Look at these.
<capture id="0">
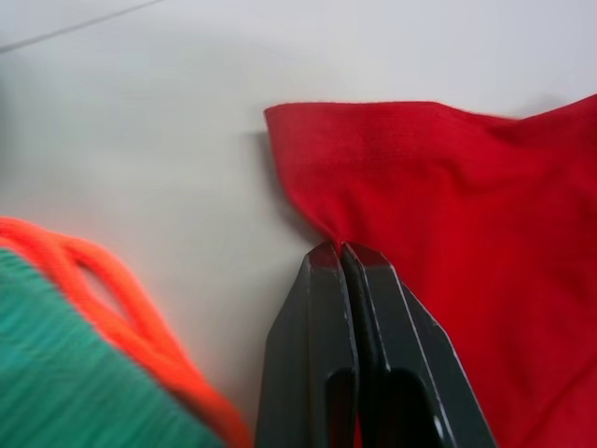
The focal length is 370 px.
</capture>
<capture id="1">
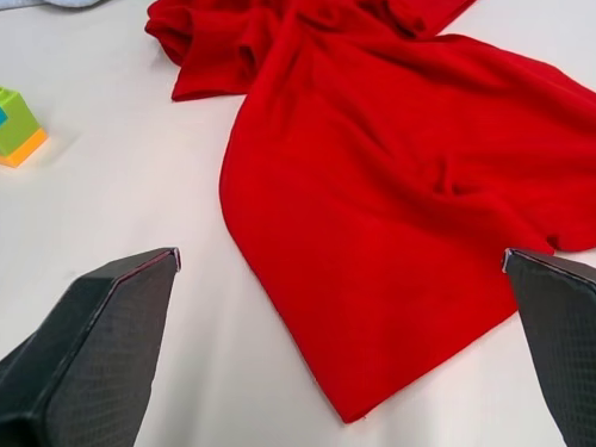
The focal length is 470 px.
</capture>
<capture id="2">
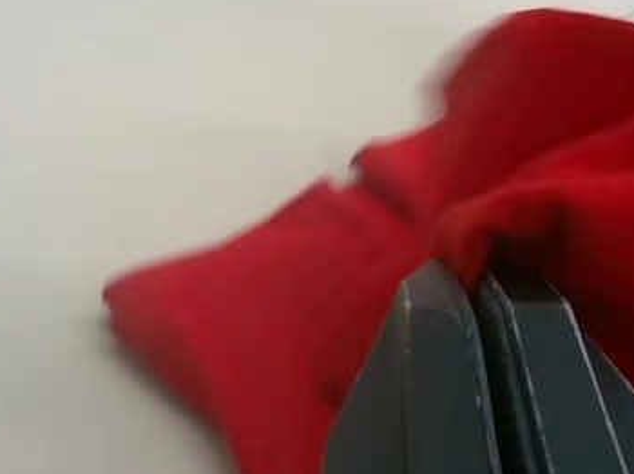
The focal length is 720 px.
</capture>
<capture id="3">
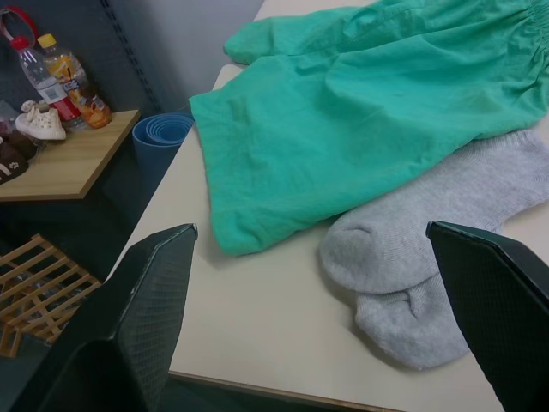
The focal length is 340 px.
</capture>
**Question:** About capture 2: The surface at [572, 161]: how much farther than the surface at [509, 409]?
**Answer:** ~3.1 centimeters

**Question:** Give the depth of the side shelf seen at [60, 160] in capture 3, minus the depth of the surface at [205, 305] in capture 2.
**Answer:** 69.6 centimeters

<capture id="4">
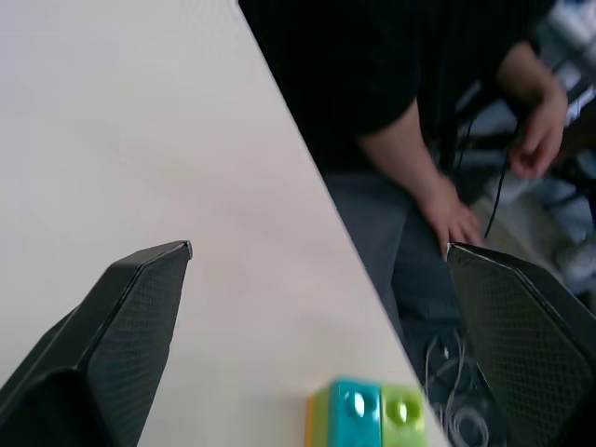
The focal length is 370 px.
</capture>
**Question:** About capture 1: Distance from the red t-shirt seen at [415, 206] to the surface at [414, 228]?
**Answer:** ~1.3 centimeters

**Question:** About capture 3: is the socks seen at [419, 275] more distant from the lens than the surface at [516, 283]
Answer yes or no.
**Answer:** yes

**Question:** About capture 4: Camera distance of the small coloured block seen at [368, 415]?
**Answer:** ~12.3 centimeters

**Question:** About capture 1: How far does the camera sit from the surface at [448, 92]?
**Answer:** ~30.2 centimeters

